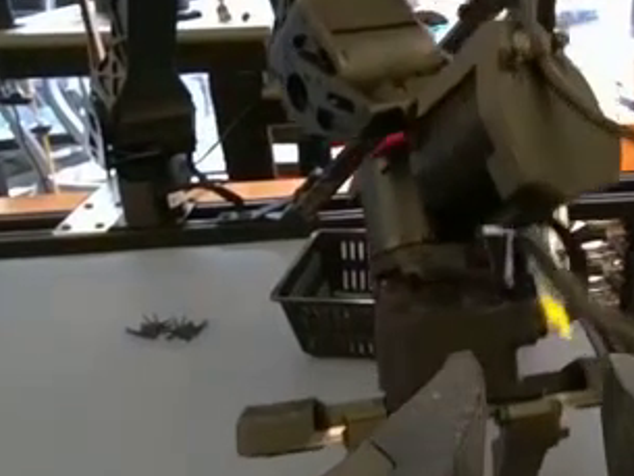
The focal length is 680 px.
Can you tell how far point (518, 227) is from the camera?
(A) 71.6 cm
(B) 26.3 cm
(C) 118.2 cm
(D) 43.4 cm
(B) 26.3 cm

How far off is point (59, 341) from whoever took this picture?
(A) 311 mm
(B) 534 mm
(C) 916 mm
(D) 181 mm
(B) 534 mm

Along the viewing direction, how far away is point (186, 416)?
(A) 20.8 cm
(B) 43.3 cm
(B) 43.3 cm

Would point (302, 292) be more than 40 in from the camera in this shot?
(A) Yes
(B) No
(B) No

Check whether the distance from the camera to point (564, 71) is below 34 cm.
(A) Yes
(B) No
(A) Yes

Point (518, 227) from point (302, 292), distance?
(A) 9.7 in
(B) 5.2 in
(A) 9.7 in

